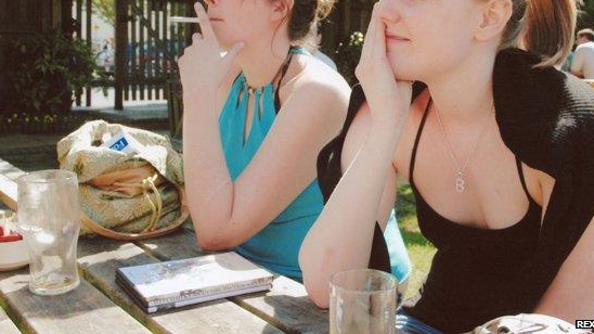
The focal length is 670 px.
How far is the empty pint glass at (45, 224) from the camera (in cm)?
149.6
